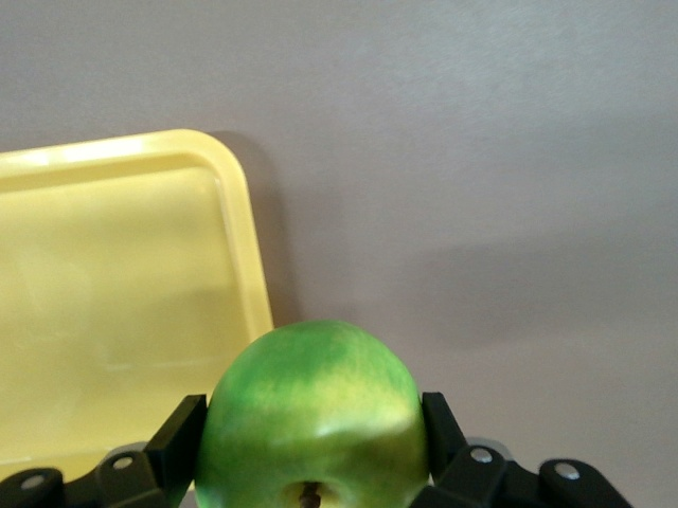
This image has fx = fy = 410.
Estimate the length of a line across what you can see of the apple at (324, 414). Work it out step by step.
Actual size ~ 7.1 cm
Edge pixels: (208, 414), (423, 414)
Size in the image = 423 - 208 = 215 px
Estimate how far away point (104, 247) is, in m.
0.284
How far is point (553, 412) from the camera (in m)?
0.337
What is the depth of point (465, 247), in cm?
29.6
